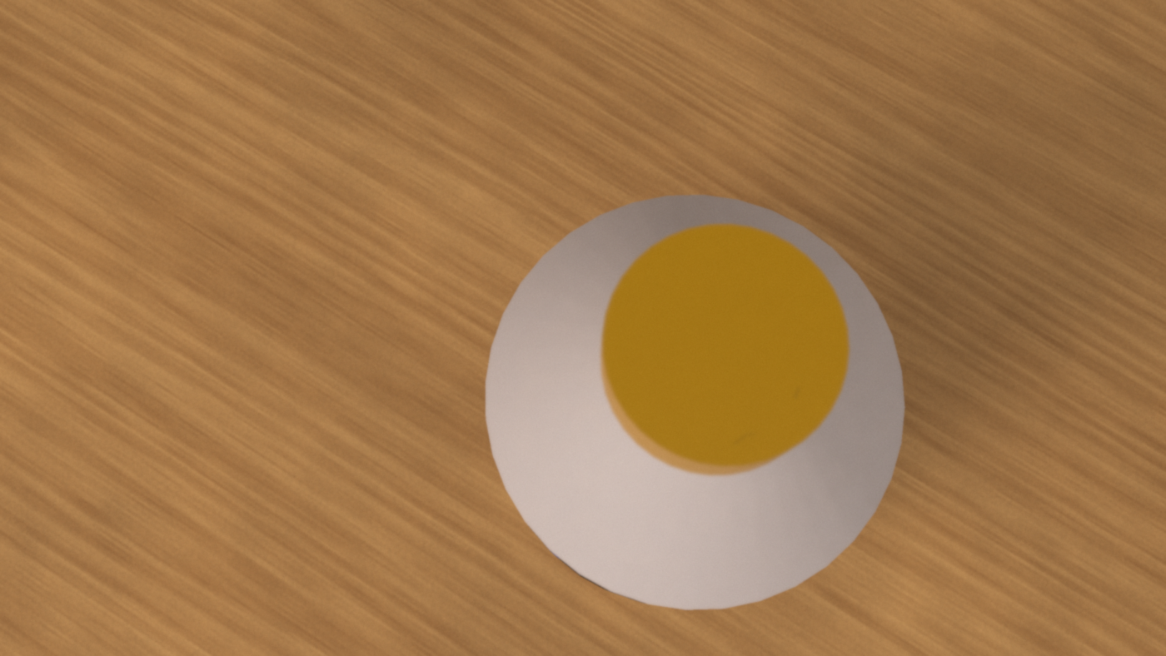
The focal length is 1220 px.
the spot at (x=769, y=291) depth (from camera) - 5.9 in
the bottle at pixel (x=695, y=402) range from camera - 5.8 in
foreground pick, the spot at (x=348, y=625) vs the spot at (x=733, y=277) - The spot at (x=733, y=277)
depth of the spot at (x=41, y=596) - 10.9 in
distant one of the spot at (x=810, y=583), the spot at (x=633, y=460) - The spot at (x=810, y=583)
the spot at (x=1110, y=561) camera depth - 11.0 in
